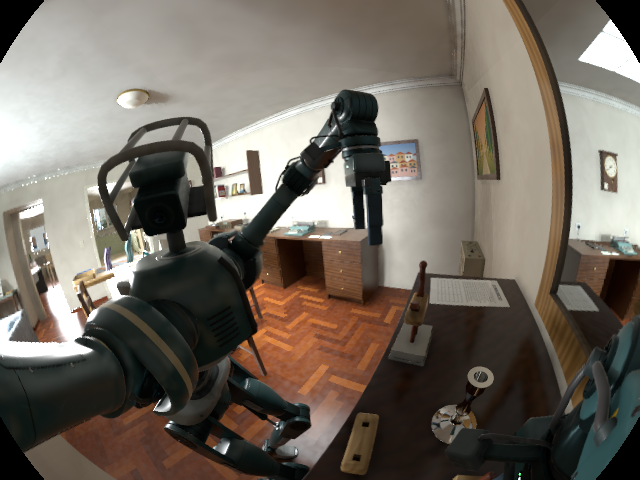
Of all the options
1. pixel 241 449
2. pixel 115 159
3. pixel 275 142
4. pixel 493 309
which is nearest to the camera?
pixel 115 159

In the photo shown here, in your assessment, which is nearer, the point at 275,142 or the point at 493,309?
the point at 493,309

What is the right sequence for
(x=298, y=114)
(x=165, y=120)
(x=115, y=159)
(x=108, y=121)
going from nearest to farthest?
(x=115, y=159), (x=165, y=120), (x=108, y=121), (x=298, y=114)

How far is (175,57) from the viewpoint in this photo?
97.1 centimetres

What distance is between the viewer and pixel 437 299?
0.664 metres

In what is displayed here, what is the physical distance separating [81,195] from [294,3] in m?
4.255

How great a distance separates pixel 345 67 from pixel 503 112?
5.131 ft

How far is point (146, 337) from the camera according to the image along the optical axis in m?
0.172

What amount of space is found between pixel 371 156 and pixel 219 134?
393.3 centimetres

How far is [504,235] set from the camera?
0.869 meters

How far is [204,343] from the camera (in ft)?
1.025

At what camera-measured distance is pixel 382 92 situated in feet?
6.797

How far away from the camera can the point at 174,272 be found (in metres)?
0.305

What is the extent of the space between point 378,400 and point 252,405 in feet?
1.679

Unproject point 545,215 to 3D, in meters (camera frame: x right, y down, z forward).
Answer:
(0.680, -0.074, 0.411)

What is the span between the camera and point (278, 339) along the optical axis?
1889mm

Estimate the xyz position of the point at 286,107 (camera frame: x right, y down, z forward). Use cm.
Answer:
(-46.0, -182.0, 262.6)

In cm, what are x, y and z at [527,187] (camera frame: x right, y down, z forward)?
(77.0, -19.5, 54.2)

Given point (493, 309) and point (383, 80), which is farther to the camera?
point (383, 80)

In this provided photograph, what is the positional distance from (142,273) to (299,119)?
3013 millimetres

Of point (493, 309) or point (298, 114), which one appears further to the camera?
point (298, 114)

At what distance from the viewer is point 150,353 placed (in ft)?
0.540

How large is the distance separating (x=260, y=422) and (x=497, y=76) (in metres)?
2.293
